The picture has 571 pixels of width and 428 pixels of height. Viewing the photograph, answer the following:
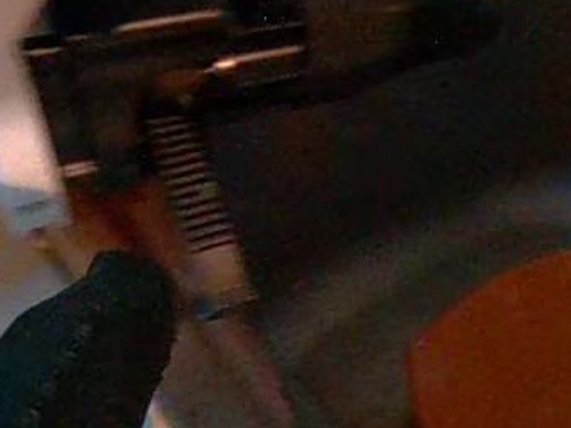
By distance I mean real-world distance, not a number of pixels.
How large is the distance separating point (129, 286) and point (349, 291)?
1.044 feet

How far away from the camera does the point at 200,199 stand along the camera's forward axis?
12.8 centimetres

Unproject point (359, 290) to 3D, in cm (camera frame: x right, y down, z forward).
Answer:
(4.5, 4.6, 40.2)

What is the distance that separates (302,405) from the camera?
15.4 centimetres

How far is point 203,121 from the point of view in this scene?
13.1 cm

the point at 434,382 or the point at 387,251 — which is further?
the point at 387,251

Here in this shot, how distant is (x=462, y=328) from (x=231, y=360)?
0.683ft

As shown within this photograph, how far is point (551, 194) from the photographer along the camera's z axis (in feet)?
1.45

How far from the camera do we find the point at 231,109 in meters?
0.13

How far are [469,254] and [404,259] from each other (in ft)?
0.16

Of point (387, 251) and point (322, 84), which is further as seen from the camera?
point (387, 251)

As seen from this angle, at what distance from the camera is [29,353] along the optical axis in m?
0.07

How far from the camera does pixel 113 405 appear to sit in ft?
0.27

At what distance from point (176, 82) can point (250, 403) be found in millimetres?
73

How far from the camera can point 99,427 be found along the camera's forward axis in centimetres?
7.7

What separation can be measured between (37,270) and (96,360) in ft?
0.41

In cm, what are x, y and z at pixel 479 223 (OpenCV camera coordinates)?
(13.1, 0.6, 44.2)

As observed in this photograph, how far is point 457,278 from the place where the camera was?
16.53 inches

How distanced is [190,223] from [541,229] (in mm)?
366

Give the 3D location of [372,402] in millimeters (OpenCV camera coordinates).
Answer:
(47, 101, 355)

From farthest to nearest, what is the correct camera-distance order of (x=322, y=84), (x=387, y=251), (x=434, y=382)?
(x=387, y=251), (x=434, y=382), (x=322, y=84)

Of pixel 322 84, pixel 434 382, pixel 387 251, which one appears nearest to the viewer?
pixel 322 84
